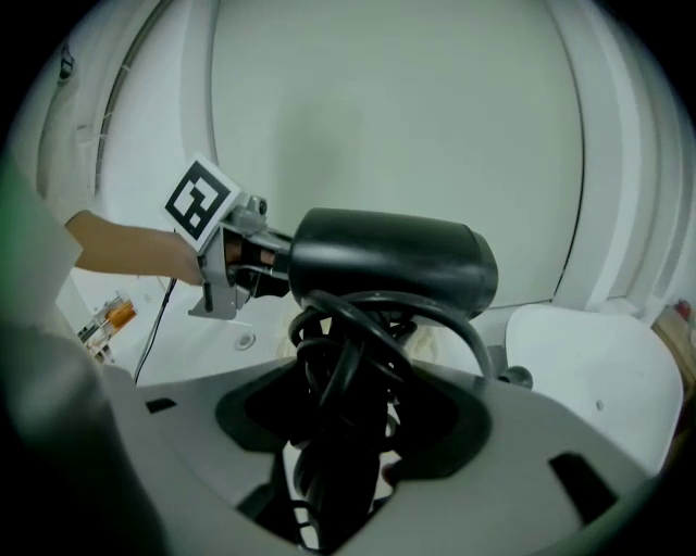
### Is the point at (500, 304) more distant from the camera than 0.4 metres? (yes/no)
Yes

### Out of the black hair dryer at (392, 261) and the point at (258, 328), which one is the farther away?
I think the point at (258, 328).

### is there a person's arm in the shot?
Yes, a bare forearm reaches in from the left.

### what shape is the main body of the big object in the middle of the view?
roughly a cylinder

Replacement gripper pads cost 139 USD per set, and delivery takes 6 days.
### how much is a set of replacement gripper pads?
A set of replacement gripper pads costs 139 USD.

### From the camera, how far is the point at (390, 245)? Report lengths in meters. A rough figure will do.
It's roughly 0.09 metres from the lens.

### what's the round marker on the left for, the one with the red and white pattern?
The marker on the left is actually square with a black and white pattern, and it looks like a tracking tag.

